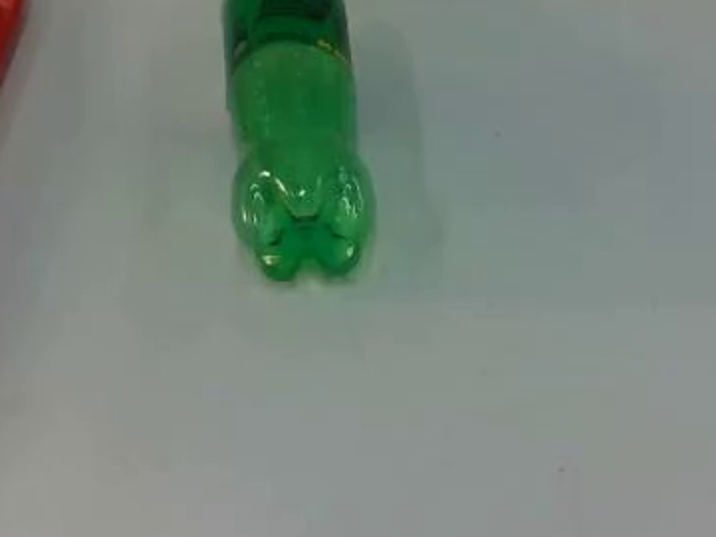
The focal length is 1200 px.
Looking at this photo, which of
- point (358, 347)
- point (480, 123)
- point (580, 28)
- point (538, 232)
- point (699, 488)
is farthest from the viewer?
point (580, 28)

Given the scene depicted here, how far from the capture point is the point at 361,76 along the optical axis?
2.051 feet

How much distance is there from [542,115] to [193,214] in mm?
178

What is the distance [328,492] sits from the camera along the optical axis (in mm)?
451

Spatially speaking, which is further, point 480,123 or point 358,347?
point 480,123

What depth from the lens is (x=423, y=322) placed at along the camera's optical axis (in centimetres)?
50.8

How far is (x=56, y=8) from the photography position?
2.218ft

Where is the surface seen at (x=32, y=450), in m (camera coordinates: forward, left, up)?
(0.471, 0.127, -0.072)

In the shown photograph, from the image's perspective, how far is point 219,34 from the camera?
0.654m

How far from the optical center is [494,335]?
502 mm

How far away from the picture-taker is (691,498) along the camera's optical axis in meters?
0.443

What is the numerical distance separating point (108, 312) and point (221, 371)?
0.062 m

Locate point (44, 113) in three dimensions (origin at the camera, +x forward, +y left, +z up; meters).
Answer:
(0.613, 0.157, 0.077)

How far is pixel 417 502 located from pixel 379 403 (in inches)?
1.94

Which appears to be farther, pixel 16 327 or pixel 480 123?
pixel 480 123

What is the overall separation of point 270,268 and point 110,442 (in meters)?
0.102

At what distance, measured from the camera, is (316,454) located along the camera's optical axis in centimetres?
46.3

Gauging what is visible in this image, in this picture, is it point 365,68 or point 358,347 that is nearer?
point 358,347

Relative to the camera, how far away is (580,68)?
0.623 m

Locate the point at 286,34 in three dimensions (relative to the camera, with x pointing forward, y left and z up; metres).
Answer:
(0.553, 0.032, 0.105)

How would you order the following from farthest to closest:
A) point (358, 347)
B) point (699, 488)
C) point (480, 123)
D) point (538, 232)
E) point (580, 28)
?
point (580, 28) > point (480, 123) > point (538, 232) > point (358, 347) > point (699, 488)

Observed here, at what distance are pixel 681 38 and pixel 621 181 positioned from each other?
115mm

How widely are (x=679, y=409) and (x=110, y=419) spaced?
0.738 ft
